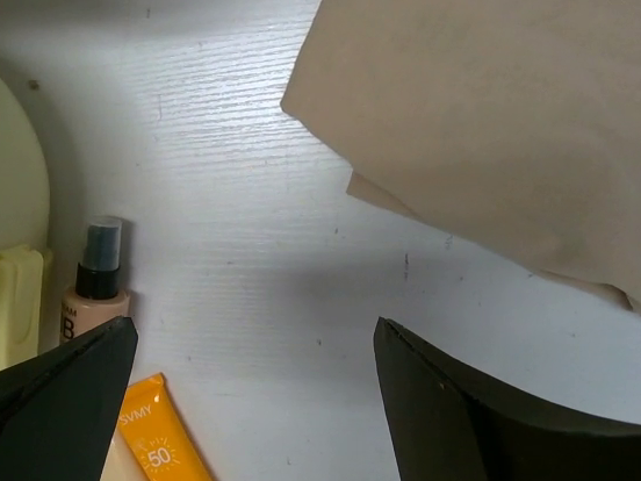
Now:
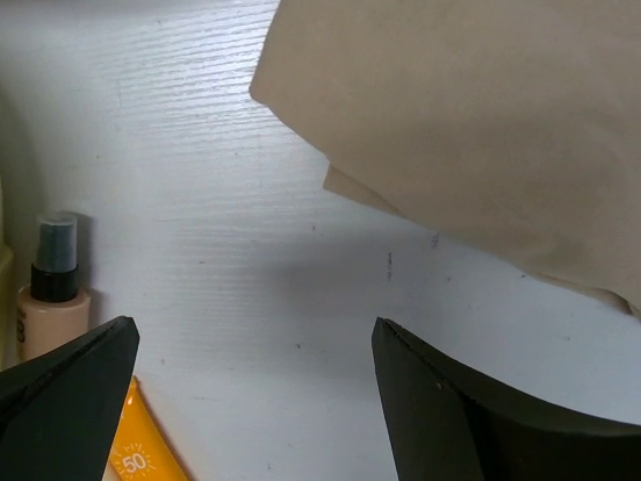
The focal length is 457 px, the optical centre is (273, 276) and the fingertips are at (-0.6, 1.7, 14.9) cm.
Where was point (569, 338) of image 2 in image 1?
[574, 335]
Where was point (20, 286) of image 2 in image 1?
[65, 283]
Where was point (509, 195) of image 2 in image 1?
[515, 198]
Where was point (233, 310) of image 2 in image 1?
[257, 309]
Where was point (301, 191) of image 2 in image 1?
[325, 196]
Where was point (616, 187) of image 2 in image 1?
[611, 189]
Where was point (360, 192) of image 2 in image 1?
[380, 196]
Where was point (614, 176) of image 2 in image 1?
[610, 178]
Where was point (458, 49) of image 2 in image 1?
[471, 68]
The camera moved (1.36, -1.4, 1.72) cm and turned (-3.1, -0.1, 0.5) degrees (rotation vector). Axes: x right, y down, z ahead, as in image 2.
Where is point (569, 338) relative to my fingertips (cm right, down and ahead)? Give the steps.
Same point in image 1: (574, 335)
Lens distortion: small
Corrected for the turn = (574, 335) rotated by (3.1, 0.1, -0.5) degrees = (574, 307)
Parallax in y = 307 - 338 = -31 px
Pixels from centre = 307 - 276 = 31 px
Depth = (focal length × move down - pixels from centre × move ahead) / parallax = (457 × (-1.4) - 31 × 1.72) / (-31) = (-639.8 - 53.32) / (-31) = -693.12 / (-31) = 22.4 cm
Right of the camera ≈ 14.8 cm
Down from the camera ≈ 3.1 cm
Offset = (right, down, depth) - fingertips = (14.8, 3.1, 22.4) - (-0.6, 1.7, 14.9) = (15.4, 1.4, 7.5) cm
Between the fingers? no
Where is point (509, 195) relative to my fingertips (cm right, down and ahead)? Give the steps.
Same point in image 1: (515, 198)
Lens distortion: small
Corrected for the turn = (515, 198) rotated by (3.1, 0.1, -0.5) degrees = (518, 170)
Parallax in y = 170 - 195 = -25 px
Pixels from centre = 170 - 276 = -106 px
Depth = (focal length × move down - pixels from centre × move ahead) / parallax = (457 × (-1.4) - (-106) × 1.72) / (-25) = (-639.8 - (-182.32)) / (-25) = -457.48 / (-25) = 18.3 cm
Right of the camera ≈ 9.6 cm
Down from the camera ≈ -3.3 cm
Offset = (right, down, depth) - fingertips = (9.6, -3.3, 18.3) - (-0.6, 1.7, 14.9) = (10.2, -5.0, 3.4) cm
Between the fingers? no
